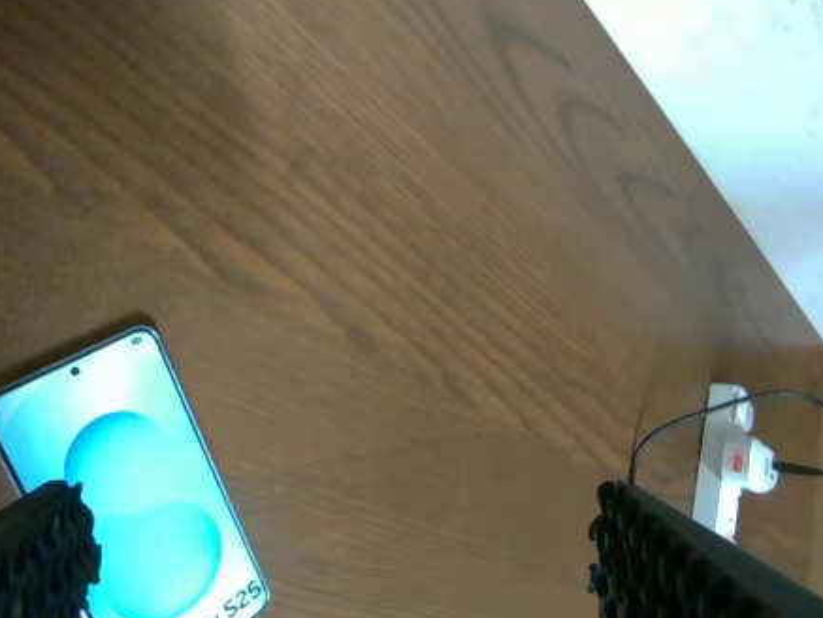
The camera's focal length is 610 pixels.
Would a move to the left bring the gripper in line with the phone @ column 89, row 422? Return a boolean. True
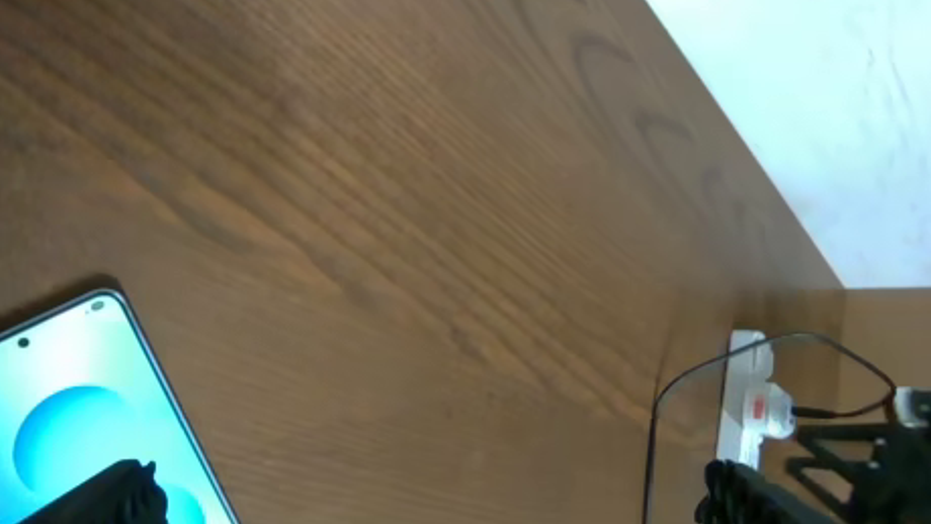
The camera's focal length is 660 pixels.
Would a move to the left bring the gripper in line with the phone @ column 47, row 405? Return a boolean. True
